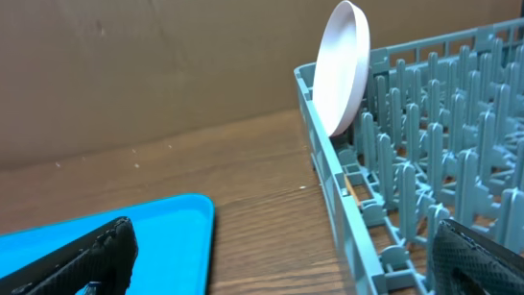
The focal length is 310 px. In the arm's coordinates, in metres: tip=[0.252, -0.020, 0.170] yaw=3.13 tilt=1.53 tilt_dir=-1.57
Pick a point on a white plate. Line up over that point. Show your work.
White plate: at (342, 63)
Where the gripper would land: below the image
Offset right in the image ≈ 0.070 m
Offset up in the image ≈ 0.378 m
Image right, in the arm's axes = (cos(yaw), sin(yaw)) = (cos(3.13), sin(3.13)) = (-1.000, 0.012)
Image up, in the arm's axes = (-sin(yaw), cos(yaw)) = (-0.012, -1.000)
Move = offset right × image right + offset up × image up = 0.070 × (-1.000, 0.012) + 0.378 × (-0.012, -1.000) = (-0.075, -0.377) m
Goal = tip + move = (0.252, -0.020) + (-0.075, -0.377) = (0.177, -0.397) m
Length of the move = √((-0.075)² + (-0.377)²) = 0.384 m
Lined up to begin with (within 0.02 m)? 0.384 ≥ 0.02, so no
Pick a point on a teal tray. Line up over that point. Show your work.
Teal tray: at (172, 219)
Where the gripper would land: below the image
Offset right in the image ≈ -0.184 m
Offset up in the image ≈ 0.228 m
Image right, in the arm's axes = (cos(yaw), sin(yaw)) = (cos(3.13), sin(3.13)) = (-1.000, 0.012)
Image up, in the arm's axes = (-sin(yaw), cos(yaw)) = (-0.012, -1.000)
Move = offset right × image right + offset up × image up = -0.184 × (-1.000, 0.012) + 0.228 × (-0.012, -1.000) = (0.181, -0.230) m
Goal = tip + move = (0.252, -0.020) + (0.181, -0.230) = (0.433, -0.250) m
Length of the move = √(0.181² + (-0.230)²) = 0.293 m
Lined up to begin with (within 0.02 m)? 0.293 ≥ 0.02, so no
